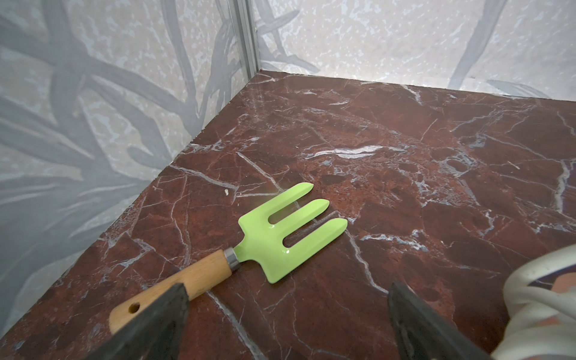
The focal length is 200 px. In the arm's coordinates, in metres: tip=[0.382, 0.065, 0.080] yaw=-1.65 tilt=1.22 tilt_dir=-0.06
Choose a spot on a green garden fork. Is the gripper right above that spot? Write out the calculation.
Green garden fork: at (261, 248)
Going straight down, the gripper lands at: (292, 324)
Offset right in the image ≈ -0.026 m
Offset up in the image ≈ 0.052 m
Image right, in the arm's axes = (cos(yaw), sin(yaw)) = (cos(-1.65), sin(-1.65)) = (-0.079, -0.997)
Image up, in the arm's axes = (-sin(yaw), cos(yaw)) = (0.997, -0.079)
Move = offset right * image right + offset up * image up = -0.026 * (-0.079, -0.997) + 0.052 * (0.997, -0.079) = (0.054, 0.022) m
Goal = tip + move = (0.382, 0.065) + (0.054, 0.022) = (0.436, 0.087) m
Length of the move = sqrt(0.054^2 + 0.022^2) = 0.058 m
Lined up (within 0.02 m)? 0.058 >= 0.02, so no
